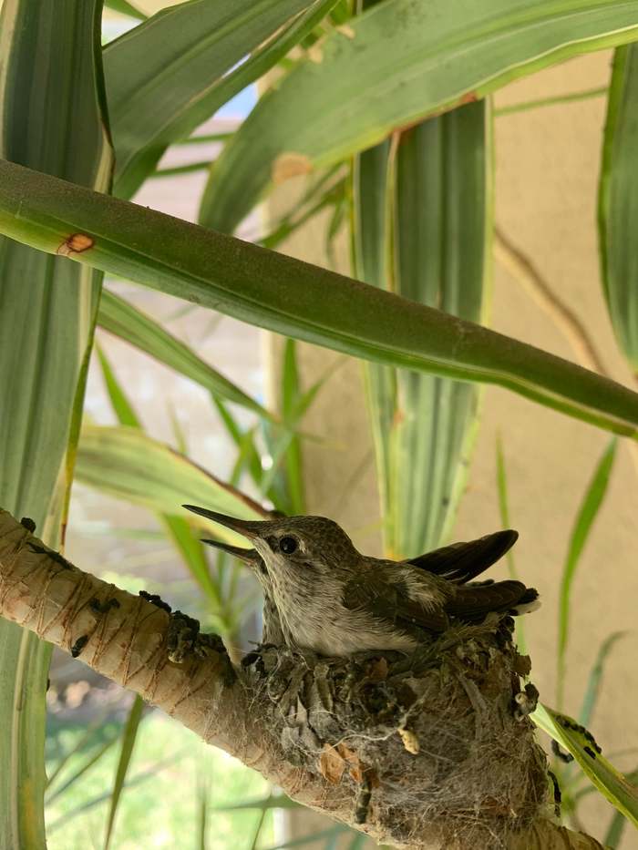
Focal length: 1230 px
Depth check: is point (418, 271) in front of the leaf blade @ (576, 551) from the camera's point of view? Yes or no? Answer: Yes.
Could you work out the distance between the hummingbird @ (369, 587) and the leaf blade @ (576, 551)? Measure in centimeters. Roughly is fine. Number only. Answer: 7
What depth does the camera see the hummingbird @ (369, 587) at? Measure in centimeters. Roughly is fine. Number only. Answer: 20
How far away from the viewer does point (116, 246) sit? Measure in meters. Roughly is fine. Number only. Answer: 0.14
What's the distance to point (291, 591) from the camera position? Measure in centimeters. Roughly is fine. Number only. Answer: 20
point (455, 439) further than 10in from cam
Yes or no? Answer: No.
